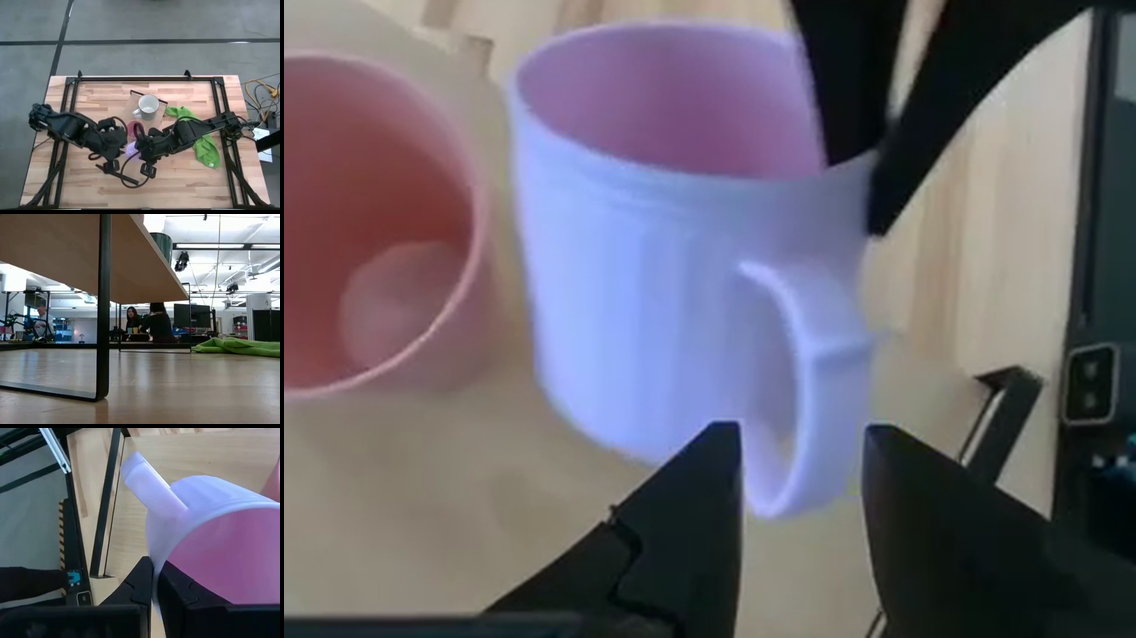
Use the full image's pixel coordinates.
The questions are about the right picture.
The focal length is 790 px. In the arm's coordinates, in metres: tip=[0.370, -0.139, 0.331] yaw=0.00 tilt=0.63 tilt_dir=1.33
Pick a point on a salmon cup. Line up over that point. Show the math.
Salmon cup: at (292, 216)
Spot straight below the gripper: (678, 503)
Gap right in the image ≈ -0.115 m
Gap up in the image ≈ 0.075 m
Image right, in the arm's axes = (cos(yaw), sin(yaw)) = (cos(0.00), sin(0.00)) = (1.000, 0.000)
Image up, in the arm's axes = (-sin(yaw), cos(yaw)) = (0.000, 1.000)
Move = gap right * image right + gap up * image up = -0.115 * (1.000, 0.000) + 0.075 * (0.000, 1.000) = (-0.115, 0.075) m
New position = tip + move = (0.370, -0.139) + (-0.115, 0.075) = (0.255, -0.064) m
Length of the move = sqrt((-0.115)^2 + 0.075^2) = 0.137 m
Lined up before the move (within 0.02 m)? 0.137 >= 0.02, so no
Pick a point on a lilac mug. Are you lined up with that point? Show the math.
Lilac mug: at (654, 240)
Spot straight below the gripper: (678, 503)
Gap right in the image ≈ -0.019 m
Gap up in the image ≈ 0.044 m
Image right, in the arm's axes = (cos(yaw), sin(yaw)) = (cos(0.00), sin(0.00)) = (1.000, 0.000)
Image up, in the arm's axes = (-sin(yaw), cos(yaw)) = (0.000, 1.000)
Move = gap right * image right + gap up * image up = -0.019 * (1.000, 0.000) + 0.044 * (0.000, 1.000) = (-0.019, 0.044) m
New position = tip + move = (0.370, -0.139) + (-0.019, 0.044) = (0.351, -0.095) m
Length of the move = sqrt((-0.019)^2 + 0.044^2) = 0.048 m
Lined up (within 0.02 m)? 0.048 >= 0.02, so no
